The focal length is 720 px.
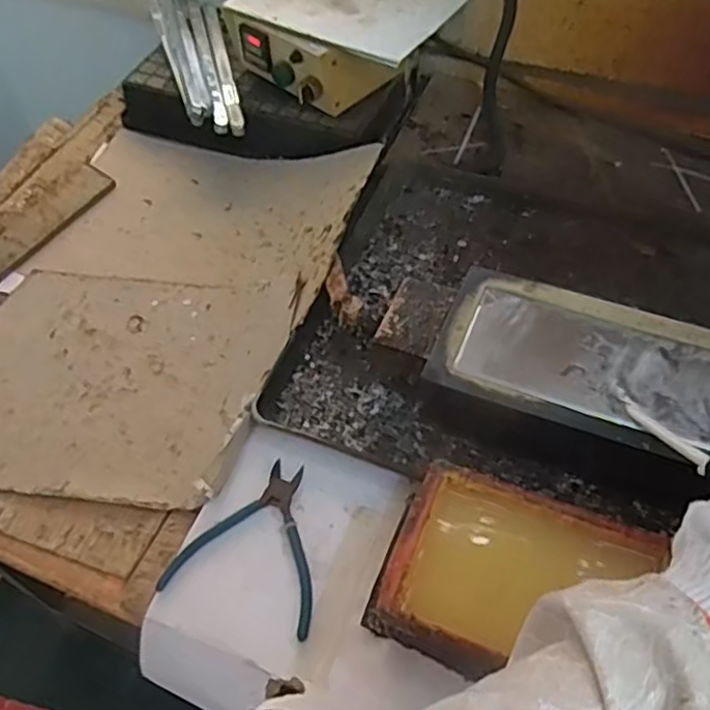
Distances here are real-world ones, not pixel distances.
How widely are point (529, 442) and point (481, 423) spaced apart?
4.6 centimetres

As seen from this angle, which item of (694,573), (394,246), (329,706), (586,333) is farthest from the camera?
(394,246)

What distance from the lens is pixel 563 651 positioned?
346 mm

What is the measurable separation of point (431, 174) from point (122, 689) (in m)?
1.05

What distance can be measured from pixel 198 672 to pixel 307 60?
26.27 inches

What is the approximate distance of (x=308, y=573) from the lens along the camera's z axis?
585 mm

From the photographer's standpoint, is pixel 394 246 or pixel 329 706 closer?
pixel 329 706

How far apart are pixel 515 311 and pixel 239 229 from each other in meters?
0.38

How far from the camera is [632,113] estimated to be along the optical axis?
94.3 centimetres

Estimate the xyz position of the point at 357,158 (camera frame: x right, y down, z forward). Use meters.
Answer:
(0.003, -0.231, 0.840)

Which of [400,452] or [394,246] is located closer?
[400,452]

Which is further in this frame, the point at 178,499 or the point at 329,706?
the point at 178,499

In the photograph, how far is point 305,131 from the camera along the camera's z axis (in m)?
0.90

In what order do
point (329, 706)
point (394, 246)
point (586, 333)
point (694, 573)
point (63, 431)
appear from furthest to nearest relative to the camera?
point (394, 246) > point (63, 431) > point (586, 333) > point (329, 706) > point (694, 573)

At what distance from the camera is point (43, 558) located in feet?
2.11

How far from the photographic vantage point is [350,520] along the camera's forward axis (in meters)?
0.61

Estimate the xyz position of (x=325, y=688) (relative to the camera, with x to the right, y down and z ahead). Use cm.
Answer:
(-2.2, 24.6, 53.2)

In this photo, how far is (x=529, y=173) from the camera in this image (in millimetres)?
889

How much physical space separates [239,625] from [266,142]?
1.928 feet

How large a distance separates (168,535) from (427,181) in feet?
1.66

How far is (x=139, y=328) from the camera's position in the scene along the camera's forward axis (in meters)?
0.79

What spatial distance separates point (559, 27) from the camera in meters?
0.93

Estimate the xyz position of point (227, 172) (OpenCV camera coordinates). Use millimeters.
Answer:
(-168, -240, 940)
